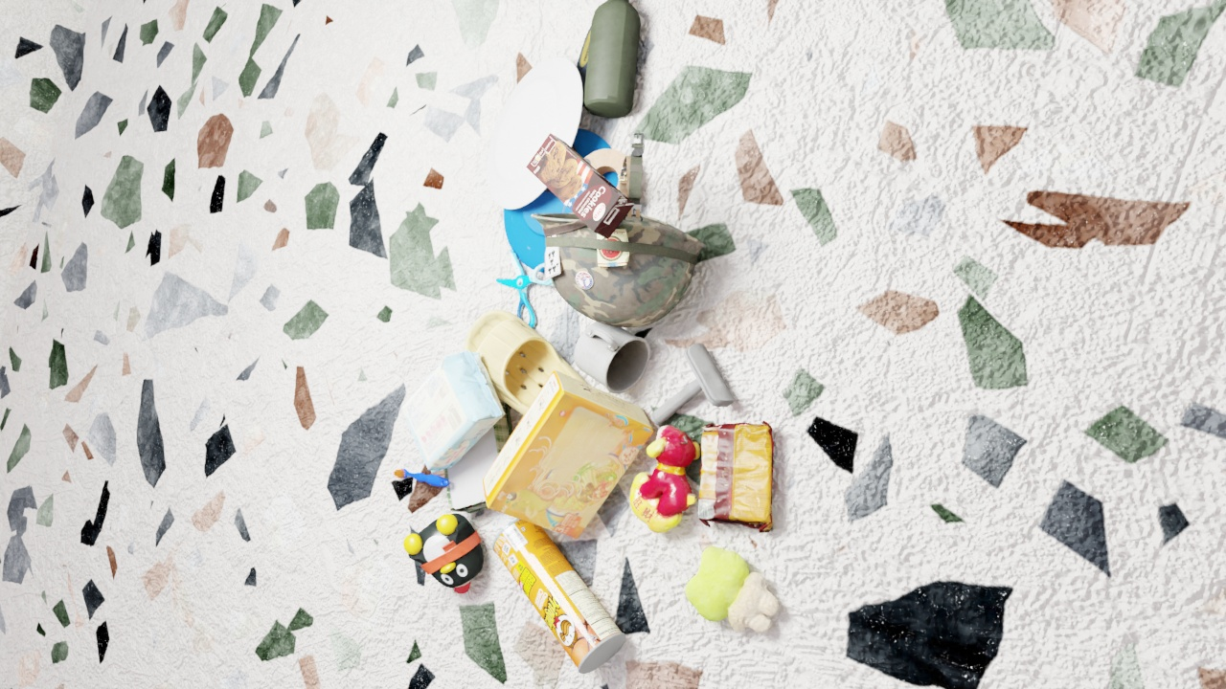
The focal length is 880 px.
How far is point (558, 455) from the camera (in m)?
1.130
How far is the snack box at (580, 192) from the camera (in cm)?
103.7
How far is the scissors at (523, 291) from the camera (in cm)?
133.8
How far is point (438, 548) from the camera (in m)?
1.252
